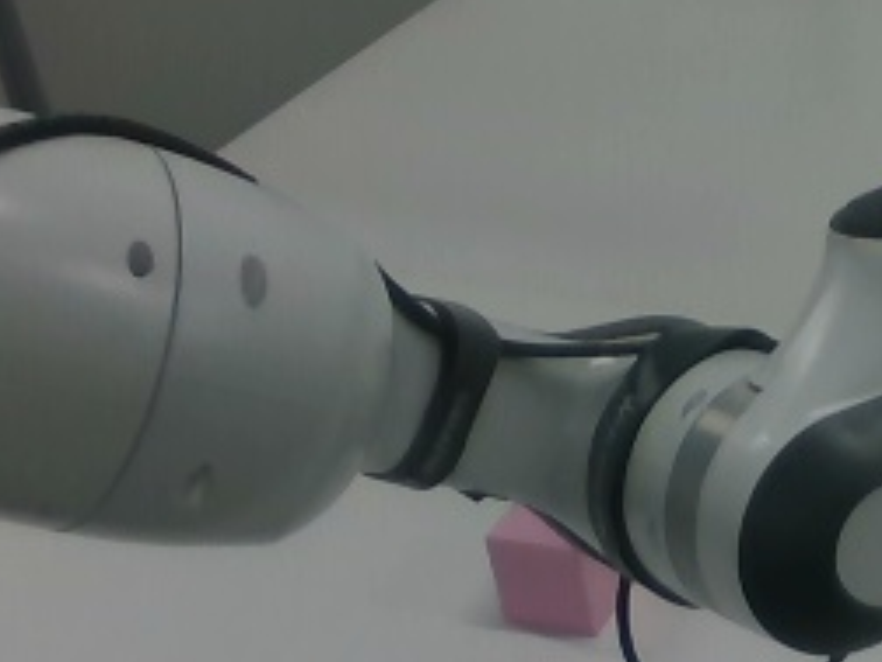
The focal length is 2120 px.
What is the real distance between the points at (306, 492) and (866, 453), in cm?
19.3
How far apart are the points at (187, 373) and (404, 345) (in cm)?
16.8
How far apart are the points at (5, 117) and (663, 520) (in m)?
0.266
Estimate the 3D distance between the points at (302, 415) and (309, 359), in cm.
1.5
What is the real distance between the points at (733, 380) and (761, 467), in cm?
5.0
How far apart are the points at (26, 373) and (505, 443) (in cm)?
24.3
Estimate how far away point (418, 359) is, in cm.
71.6
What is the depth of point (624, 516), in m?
0.751
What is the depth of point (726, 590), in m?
0.712
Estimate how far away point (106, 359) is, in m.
0.539
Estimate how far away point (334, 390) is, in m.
0.574
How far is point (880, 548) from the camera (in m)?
0.700
